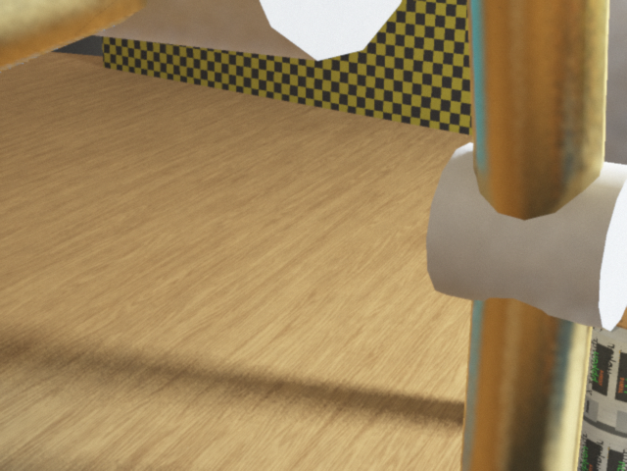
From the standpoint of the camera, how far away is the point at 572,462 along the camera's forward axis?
0.49 meters

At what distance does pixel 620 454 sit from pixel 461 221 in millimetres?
184

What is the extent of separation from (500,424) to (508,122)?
0.14 m

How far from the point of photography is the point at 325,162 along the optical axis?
3859 mm

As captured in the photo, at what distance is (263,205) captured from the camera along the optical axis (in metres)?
3.34

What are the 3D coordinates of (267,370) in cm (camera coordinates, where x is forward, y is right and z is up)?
(222.8, -9.4, -27.9)

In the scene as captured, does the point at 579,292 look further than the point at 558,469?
No

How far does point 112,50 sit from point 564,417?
5336 mm

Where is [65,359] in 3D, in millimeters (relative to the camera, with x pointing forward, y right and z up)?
(2261, -522, -260)

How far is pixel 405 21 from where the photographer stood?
14.373 ft

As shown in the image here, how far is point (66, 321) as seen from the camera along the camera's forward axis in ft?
8.05

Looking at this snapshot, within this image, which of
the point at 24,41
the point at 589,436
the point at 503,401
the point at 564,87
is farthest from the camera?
the point at 589,436

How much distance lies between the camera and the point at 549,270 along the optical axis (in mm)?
437

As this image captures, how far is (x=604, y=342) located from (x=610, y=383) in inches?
0.83

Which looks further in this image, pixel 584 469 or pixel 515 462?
pixel 584 469

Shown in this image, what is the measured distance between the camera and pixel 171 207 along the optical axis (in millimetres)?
3304

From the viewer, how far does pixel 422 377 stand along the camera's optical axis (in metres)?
2.21

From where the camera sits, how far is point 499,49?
1.336ft

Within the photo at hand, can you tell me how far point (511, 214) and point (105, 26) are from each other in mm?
296

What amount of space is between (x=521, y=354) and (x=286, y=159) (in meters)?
3.45

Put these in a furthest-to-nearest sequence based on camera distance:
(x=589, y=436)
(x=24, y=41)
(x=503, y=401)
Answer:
(x=589, y=436) → (x=503, y=401) → (x=24, y=41)

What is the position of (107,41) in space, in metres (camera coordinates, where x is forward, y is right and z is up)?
(5.589, -1.071, 1.005)
